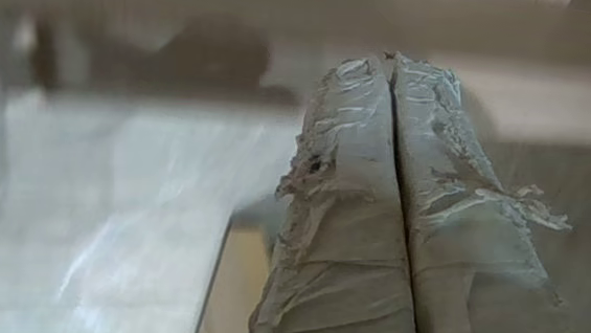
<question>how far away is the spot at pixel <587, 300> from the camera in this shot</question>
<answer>about 43.6cm</answer>
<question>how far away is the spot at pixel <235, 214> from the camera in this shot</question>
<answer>about 85.5cm</answer>
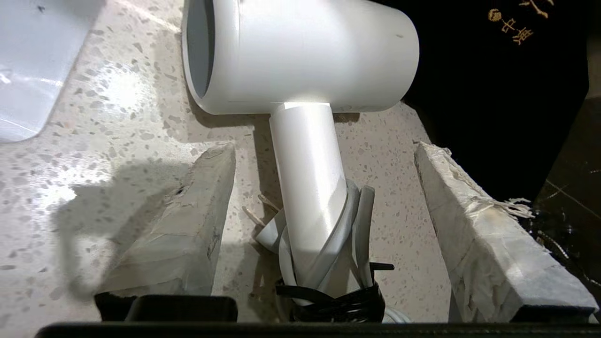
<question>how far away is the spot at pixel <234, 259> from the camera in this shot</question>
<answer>about 17.5cm</answer>
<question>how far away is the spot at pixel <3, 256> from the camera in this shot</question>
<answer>about 12.0cm</answer>
